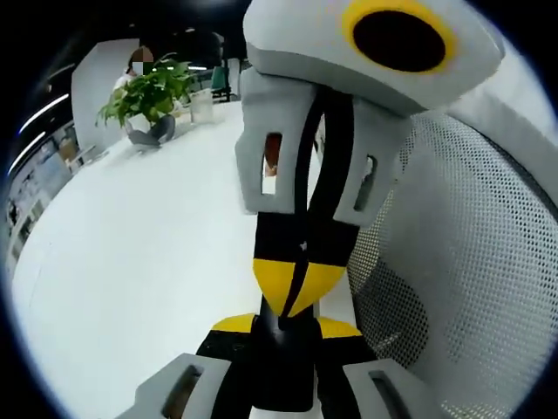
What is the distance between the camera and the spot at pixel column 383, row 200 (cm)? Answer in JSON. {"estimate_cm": 9.0}
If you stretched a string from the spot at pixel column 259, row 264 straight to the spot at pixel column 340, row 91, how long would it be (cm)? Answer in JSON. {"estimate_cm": 9.6}
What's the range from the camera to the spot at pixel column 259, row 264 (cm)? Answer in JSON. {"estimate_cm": 9.6}
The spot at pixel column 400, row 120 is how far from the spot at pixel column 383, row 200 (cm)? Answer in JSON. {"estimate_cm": 4.4}
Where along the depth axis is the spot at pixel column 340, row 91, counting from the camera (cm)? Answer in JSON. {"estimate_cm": 6.5}
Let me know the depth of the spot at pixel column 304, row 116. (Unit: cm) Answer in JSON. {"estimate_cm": 7.0}
